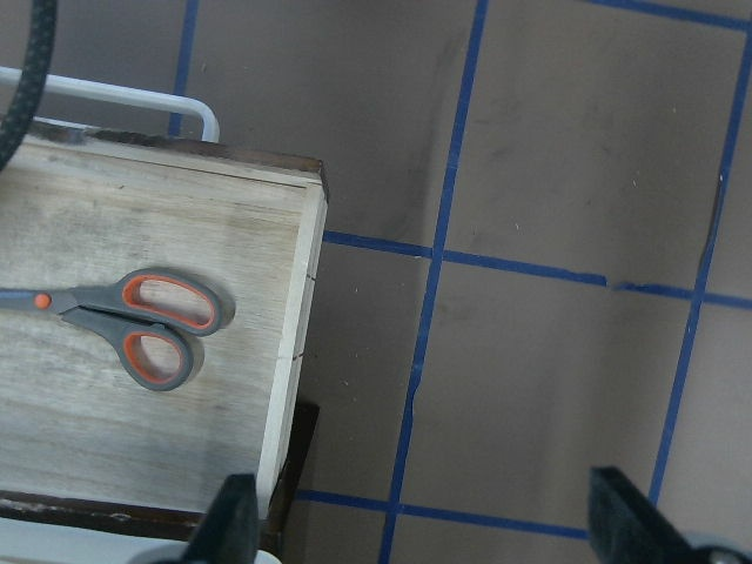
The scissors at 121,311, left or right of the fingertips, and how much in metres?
0.185 m to the left.
